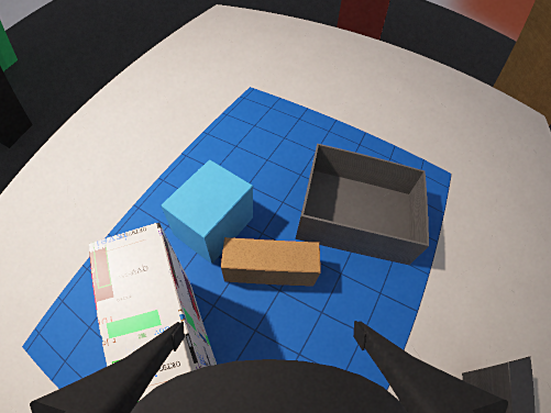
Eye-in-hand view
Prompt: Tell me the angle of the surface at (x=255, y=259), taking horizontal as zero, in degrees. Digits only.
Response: 0

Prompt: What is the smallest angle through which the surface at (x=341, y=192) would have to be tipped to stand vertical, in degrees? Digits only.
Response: 90

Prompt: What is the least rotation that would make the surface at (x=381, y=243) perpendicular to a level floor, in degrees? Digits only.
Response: 0

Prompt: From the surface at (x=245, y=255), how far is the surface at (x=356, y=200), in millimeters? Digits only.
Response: 157

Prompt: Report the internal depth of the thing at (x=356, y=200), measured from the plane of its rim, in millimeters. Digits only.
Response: 45

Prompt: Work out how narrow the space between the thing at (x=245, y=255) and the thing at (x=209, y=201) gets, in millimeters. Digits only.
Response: 5

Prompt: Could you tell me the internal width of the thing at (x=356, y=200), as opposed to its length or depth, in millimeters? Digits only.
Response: 94

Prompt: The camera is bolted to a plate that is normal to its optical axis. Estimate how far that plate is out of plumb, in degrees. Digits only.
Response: 57

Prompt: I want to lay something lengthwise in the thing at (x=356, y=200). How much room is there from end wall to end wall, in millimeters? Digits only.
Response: 126

